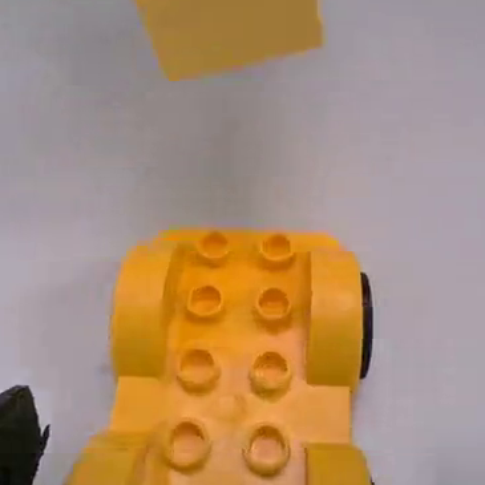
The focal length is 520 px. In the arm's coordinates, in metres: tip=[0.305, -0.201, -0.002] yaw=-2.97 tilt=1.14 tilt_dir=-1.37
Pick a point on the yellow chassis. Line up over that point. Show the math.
Yellow chassis: at (230, 397)
Where the gripper would land: (282, 437)
Gap right in the picture: about -0.011 m
Gap up in the picture: about 0.008 m
Picture right, in the arm's axes = (cos(yaw), sin(yaw)) = (cos(-2.97), sin(-2.97)) = (-0.985, -0.171)
Picture up, in the arm's axes = (-sin(yaw), cos(yaw)) = (0.171, -0.985)
Move = gap right * picture right + gap up * picture up = -0.011 * (-0.985, -0.171) + 0.008 * (0.171, -0.985) = (0.012, -0.006) m
Goal = tip + move = (0.305, -0.201) + (0.012, -0.006) = (0.317, -0.207) m
Distance to move = sqrt(0.012^2 + (-0.006)^2) = 0.013 m
Lined up already (within 0.02 m)? 0.013 < 0.02, so yes
